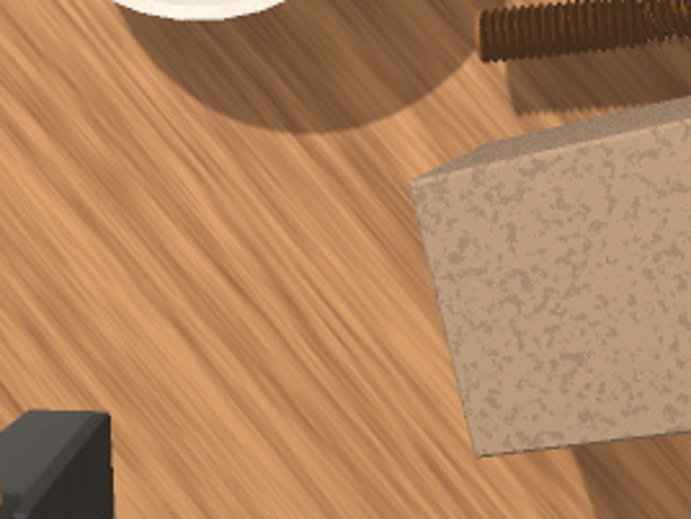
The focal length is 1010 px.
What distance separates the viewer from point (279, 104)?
0.25 meters

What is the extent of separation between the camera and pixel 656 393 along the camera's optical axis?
167mm

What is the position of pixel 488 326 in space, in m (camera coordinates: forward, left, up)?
(0.175, -0.025, -0.012)

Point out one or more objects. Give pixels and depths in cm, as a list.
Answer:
- bolt (635, 19): 20.4 cm

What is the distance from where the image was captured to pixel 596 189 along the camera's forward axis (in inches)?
6.44

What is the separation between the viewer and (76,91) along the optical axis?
27.3 cm

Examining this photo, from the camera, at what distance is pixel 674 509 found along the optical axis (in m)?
0.24

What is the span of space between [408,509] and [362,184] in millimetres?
86

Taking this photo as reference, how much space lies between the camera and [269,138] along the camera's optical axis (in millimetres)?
257

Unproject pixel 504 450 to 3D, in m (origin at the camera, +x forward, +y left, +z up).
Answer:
(0.178, -0.028, -0.034)

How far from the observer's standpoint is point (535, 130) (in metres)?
0.23

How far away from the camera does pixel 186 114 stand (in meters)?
0.26
